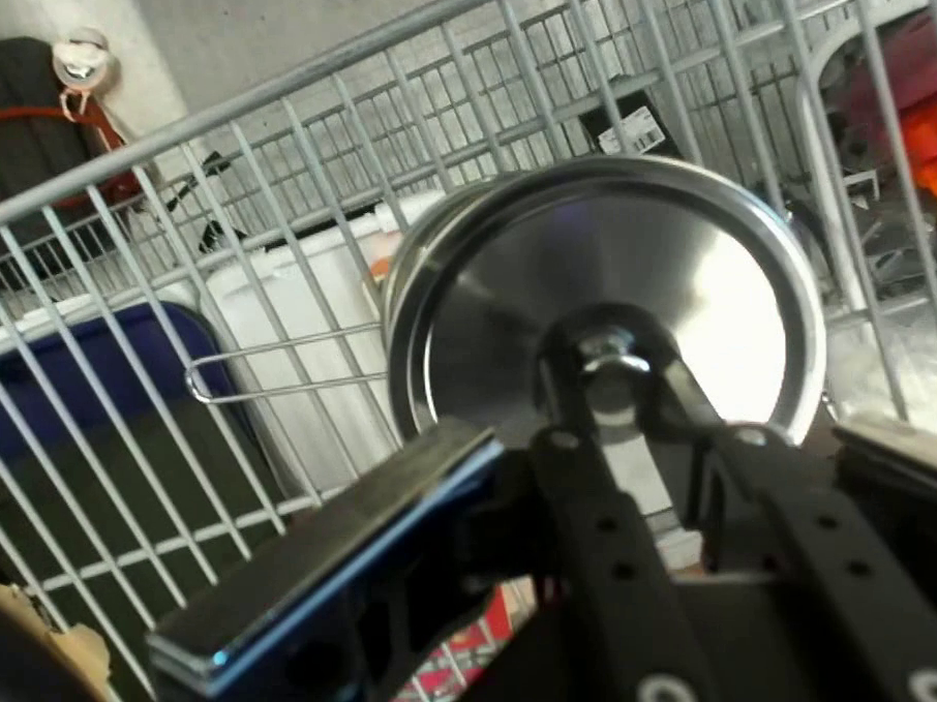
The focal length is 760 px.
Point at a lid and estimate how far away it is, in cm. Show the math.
Pixel: (613, 230)
Opposite edges: (397, 303), (817, 296)
Span in the image = sqrt((817 - 397)**2 + (303 - 296)**2) = 420 px
Real span ~ 10.6 cm
Depth = focal length * real span / span in the image = 760 * 10.6 / 420 = 19.2 cm
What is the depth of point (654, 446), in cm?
15.7
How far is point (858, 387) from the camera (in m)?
0.71
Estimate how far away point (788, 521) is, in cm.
9.9
